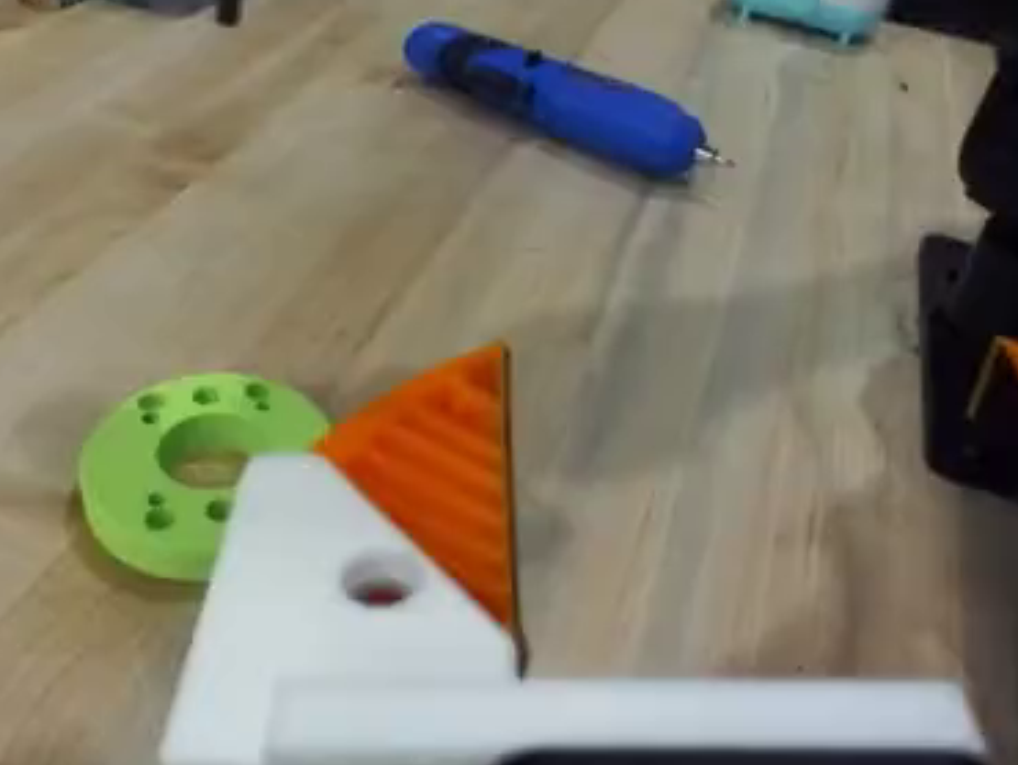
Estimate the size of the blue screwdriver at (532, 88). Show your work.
Physical size ~ 21.3 cm
Opposite edges: (405, 37), (716, 161)
Apparent size = sqrt((716 - 405)**2 + (161 - 37)**2) = 335 px
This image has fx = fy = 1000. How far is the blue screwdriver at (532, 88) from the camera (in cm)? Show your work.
Distance from the camera = focal length * physical size / apparent size = 1000 * 21.3 / 335 = 63.6 cm
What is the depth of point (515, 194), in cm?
56.1
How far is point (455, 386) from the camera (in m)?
0.16
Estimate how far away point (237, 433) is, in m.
0.37
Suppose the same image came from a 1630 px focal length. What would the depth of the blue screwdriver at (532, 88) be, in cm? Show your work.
Distance from the camera = focal length * physical size / apparent size = 1630 * 21.3 / 335 = 103.6 cm
